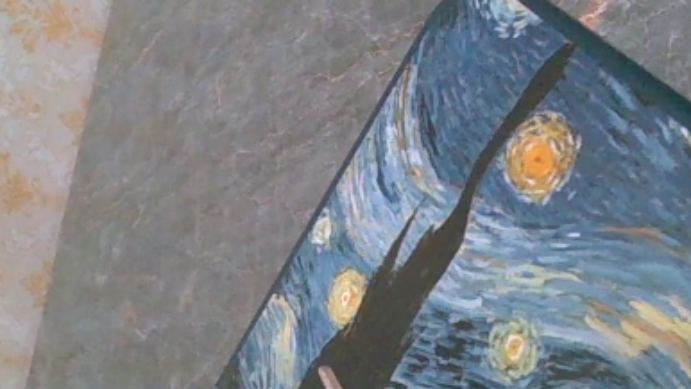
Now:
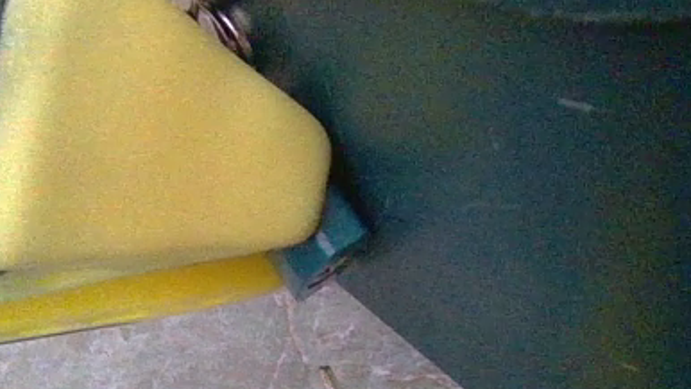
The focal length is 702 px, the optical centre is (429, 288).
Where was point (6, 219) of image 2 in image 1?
out of view
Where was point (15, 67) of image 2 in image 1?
out of view
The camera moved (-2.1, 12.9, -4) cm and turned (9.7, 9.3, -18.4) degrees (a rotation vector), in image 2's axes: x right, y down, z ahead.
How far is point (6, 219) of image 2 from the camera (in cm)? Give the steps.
Match in image 1: out of view, so can't triangulate
Estimated depth ≈ 6.3 cm
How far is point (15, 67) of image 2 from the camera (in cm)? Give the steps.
Match in image 1: out of view, so can't triangulate
Estimated depth ≈ 6.4 cm
